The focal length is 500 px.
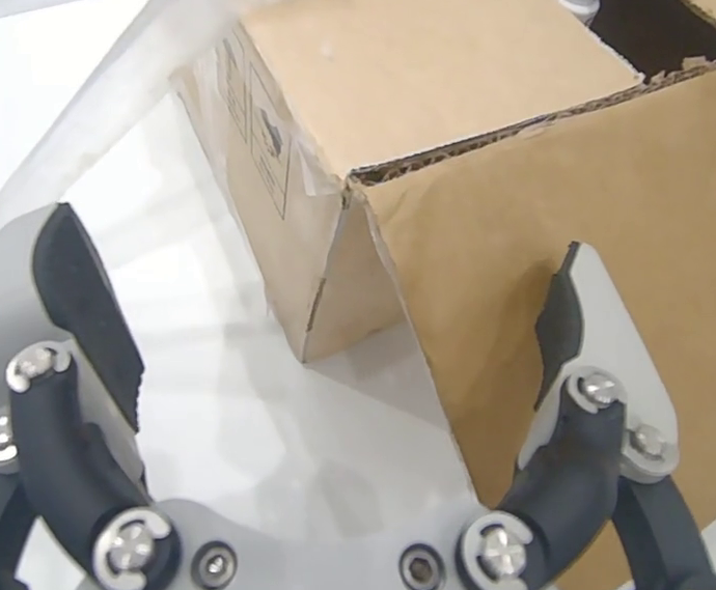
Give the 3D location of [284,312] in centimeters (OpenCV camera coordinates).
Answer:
(-3.4, 0.8, 23.7)

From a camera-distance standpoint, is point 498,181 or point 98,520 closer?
point 98,520

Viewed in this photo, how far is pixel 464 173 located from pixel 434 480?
17.5 cm

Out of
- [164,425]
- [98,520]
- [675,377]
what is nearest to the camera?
[98,520]

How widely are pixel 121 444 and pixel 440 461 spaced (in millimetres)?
194

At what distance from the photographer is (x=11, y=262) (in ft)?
0.27

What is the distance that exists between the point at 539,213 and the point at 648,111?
50 millimetres

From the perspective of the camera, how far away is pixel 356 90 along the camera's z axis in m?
0.13

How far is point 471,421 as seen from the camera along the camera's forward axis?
13.7cm

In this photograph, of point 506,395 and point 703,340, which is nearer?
point 506,395

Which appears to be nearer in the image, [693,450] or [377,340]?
[693,450]

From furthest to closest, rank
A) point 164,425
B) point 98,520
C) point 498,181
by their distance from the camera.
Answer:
point 164,425, point 498,181, point 98,520

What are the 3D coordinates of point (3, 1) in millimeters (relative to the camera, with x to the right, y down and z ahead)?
(-899, -736, 1060)

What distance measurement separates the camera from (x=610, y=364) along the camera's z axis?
0.10 metres

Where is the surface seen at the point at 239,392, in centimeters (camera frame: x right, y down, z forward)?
(-6.0, 4.9, 25.4)

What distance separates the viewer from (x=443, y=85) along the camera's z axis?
13.9 centimetres

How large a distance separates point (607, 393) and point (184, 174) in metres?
0.27

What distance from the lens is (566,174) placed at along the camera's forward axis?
0.14 meters

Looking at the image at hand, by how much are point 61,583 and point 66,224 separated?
0.629 feet

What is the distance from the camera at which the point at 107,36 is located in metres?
0.32

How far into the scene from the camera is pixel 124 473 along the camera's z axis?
0.246 feet

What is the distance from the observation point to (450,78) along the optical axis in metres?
0.14

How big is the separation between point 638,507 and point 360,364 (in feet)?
0.61
